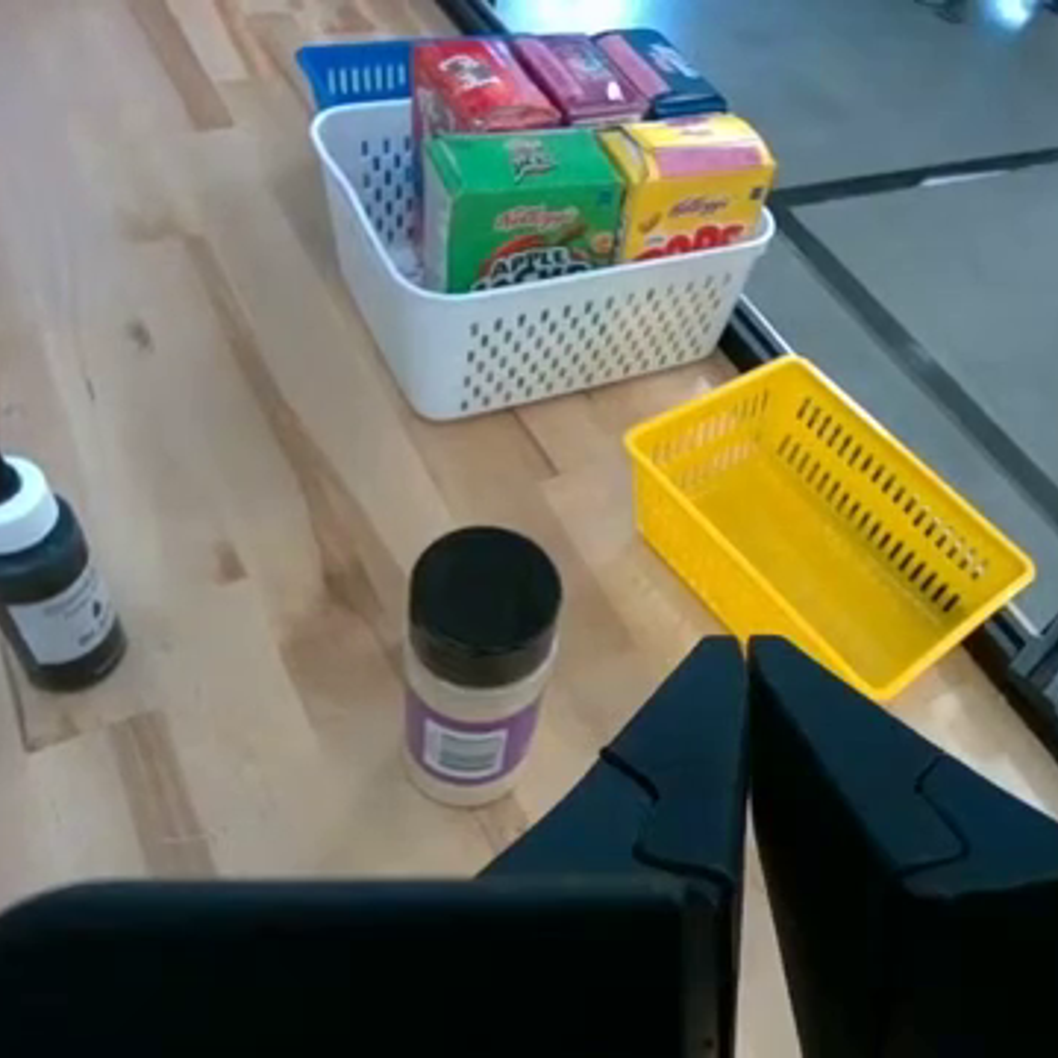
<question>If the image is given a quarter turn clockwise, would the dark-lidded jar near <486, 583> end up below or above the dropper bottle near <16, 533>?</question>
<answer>below</answer>
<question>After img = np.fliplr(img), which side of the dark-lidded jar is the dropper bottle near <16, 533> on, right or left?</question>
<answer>right</answer>
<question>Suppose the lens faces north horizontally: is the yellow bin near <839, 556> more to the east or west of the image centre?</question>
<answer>east</answer>
